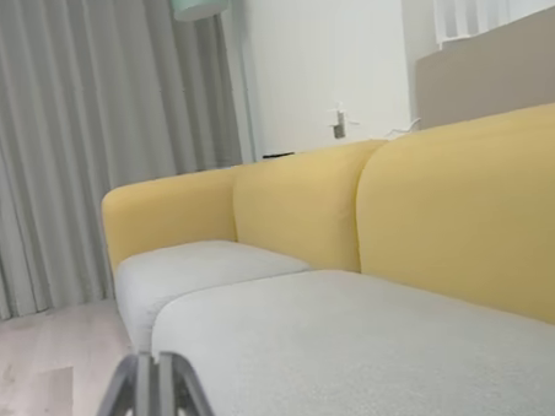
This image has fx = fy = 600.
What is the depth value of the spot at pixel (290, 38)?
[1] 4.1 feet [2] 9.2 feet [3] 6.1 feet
2
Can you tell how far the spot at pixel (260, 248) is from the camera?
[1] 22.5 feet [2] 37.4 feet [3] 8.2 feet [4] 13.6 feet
3
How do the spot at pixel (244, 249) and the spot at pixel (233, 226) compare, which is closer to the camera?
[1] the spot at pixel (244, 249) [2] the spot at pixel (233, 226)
1
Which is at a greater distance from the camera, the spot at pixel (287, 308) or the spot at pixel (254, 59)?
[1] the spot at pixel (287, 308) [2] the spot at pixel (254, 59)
2
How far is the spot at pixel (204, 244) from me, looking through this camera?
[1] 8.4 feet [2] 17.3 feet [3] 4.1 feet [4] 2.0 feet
1
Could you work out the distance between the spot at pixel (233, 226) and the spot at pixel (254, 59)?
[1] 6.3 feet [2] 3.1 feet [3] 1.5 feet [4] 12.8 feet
2
